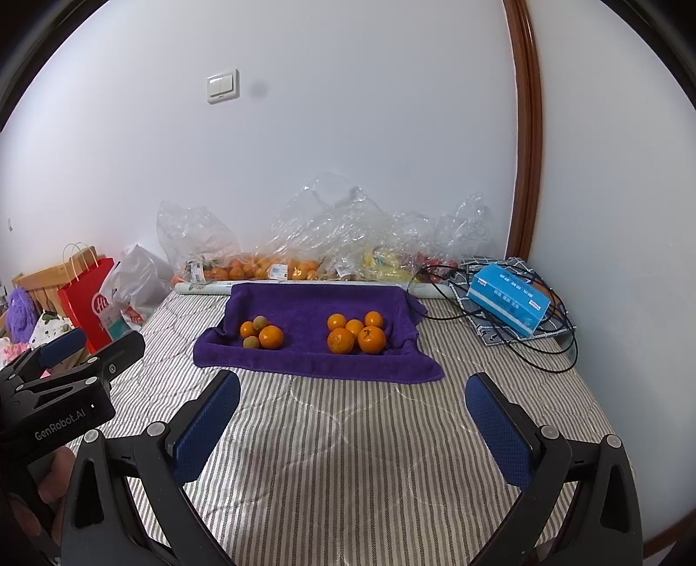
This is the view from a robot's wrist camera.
direct distance the point at (484,307)–the point at (349,218) (centimeters):
36.5
straight-line distance the point at (501,277) to the blue tissue box @ (509,301) (centimeters):
5.6
Euclidean distance the point at (560,419) to the point at (432,298) (centimeters):
36.4
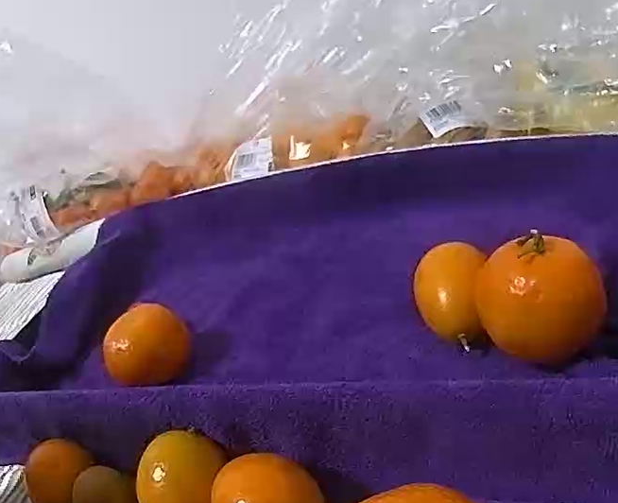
direct distance the point at (609,4)–the purple towel @ (369,245) (centimeters):
23.0
straight-line distance the point at (128,244) to the point at (164,227) (centimeters):
3.0
Euclidean distance the point at (443,349) to the point at (95,382) (centimeters):
18.1
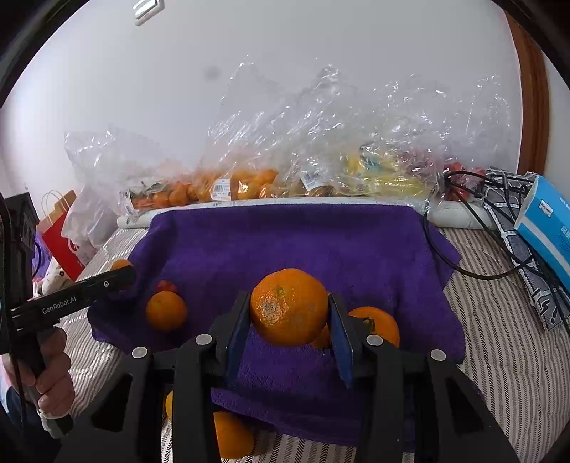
direct distance the point at (338,113)–the point at (381,348) (centimeters):
30.3
straight-line distance the point at (303,380) to the point at (384,286) (centimeters):
10.2
Euclidean distance the point at (243,282) to the point at (186,293) (centimeters):
6.8
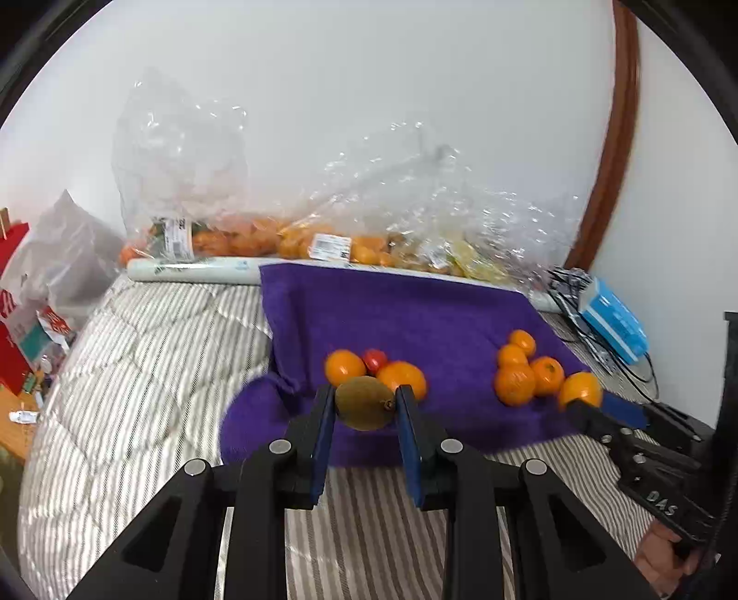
direct distance the kiwi @ (365,403)–the point at (410,306) (centimeters):
24.3
straight-line distance the purple towel @ (415,314) to the striped bed cover @ (152,351) (centimeters):
29.2
Euclidean distance the point at (544,283) to the small red fruit @ (375,359) (centimeters):
36.3
